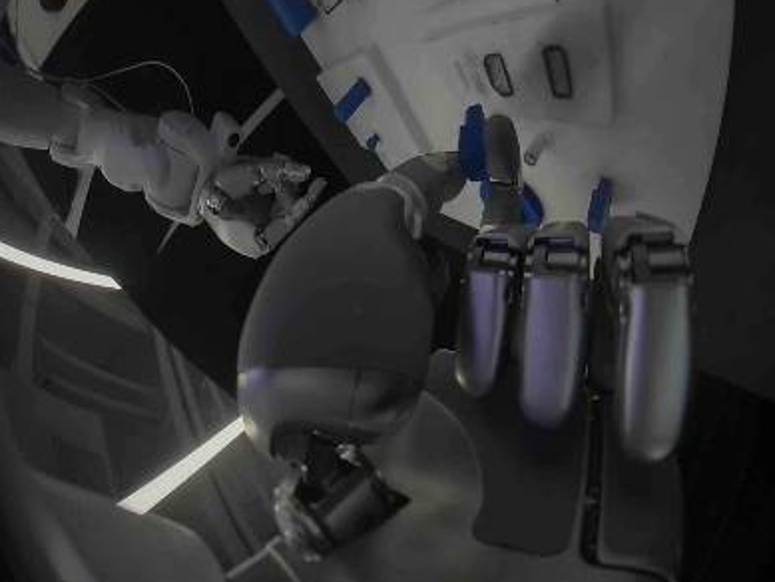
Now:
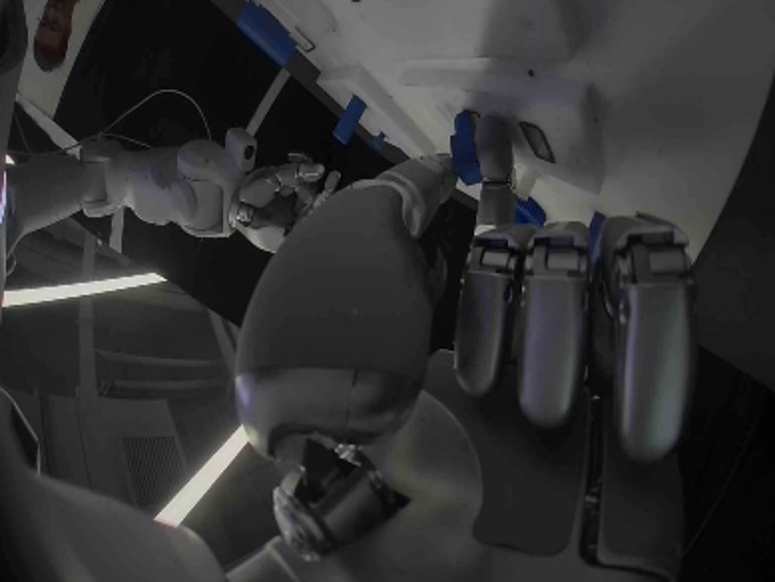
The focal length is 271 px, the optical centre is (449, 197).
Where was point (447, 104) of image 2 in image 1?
[468, 55]
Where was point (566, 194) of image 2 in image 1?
[573, 160]
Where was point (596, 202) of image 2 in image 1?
[605, 160]
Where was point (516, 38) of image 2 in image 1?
out of view
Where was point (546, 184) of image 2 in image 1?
[552, 154]
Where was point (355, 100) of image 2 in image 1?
[359, 85]
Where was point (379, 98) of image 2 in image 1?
[386, 81]
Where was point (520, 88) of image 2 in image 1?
[548, 12]
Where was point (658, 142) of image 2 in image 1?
[665, 49]
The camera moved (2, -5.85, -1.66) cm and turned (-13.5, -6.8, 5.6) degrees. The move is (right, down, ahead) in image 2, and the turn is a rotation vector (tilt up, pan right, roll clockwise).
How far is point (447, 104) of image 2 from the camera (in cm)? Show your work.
Same point in image 1: (468, 55)
Lens distortion: too large to triangulate
Depth by eye ~ 14.1 cm
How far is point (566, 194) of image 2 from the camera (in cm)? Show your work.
Same point in image 1: (573, 160)
Lens distortion: too large to triangulate
Depth by eye ~ 15.8 cm
